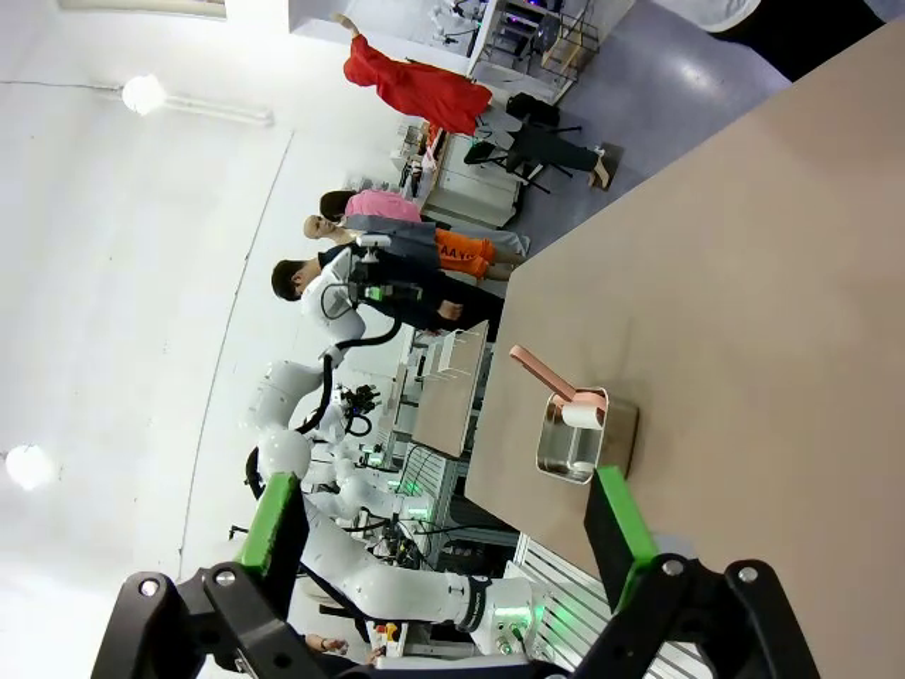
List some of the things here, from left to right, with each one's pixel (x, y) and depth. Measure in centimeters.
1. white cabinet: [485, 195], 408.2 cm
2. black office chair: [528, 109], 351.8 cm
3. metal tray: [564, 451], 77.1 cm
4. white cylinder: [576, 415], 70.7 cm

